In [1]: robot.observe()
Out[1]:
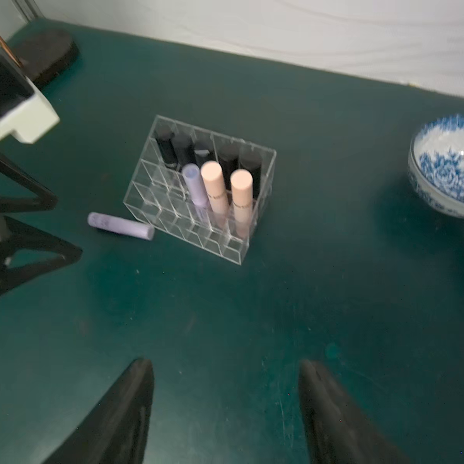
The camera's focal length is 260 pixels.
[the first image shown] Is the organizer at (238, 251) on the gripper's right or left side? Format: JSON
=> {"result": "right"}
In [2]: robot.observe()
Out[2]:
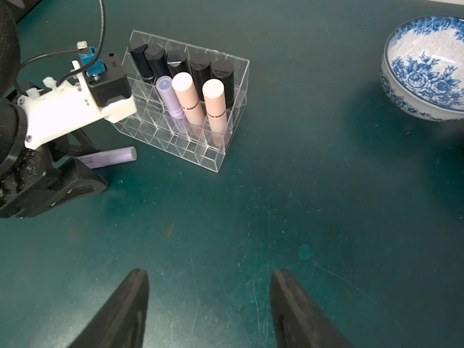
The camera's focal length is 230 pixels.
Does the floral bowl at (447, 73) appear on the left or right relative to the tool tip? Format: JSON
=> {"result": "right"}
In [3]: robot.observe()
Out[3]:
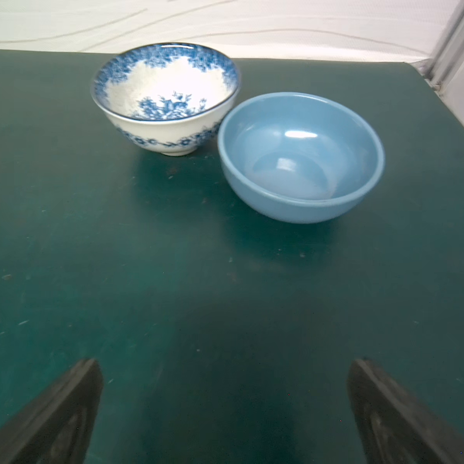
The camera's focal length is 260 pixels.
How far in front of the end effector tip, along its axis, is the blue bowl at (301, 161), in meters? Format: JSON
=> {"result_m": 0.172}
